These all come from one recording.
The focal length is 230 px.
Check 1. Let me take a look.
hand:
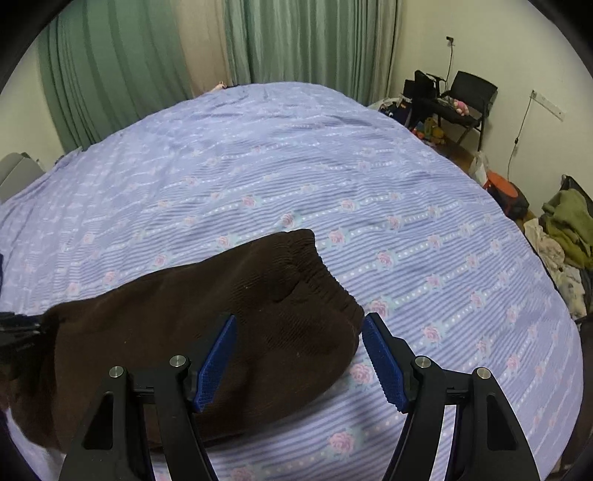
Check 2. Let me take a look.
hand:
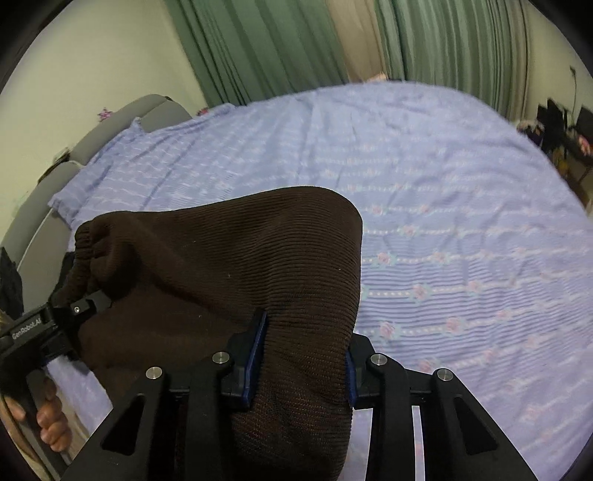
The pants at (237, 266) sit 14.9 centimetres from the camera.
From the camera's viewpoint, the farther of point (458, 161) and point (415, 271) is point (458, 161).
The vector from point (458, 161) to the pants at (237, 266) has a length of 47.7 centimetres.
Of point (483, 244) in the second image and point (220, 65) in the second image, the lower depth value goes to point (483, 244) in the second image.
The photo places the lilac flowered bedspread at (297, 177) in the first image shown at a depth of 32.4 centimetres.
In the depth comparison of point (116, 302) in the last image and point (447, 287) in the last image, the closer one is point (116, 302) in the last image.
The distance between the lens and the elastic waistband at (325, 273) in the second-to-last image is 18.0 centimetres.
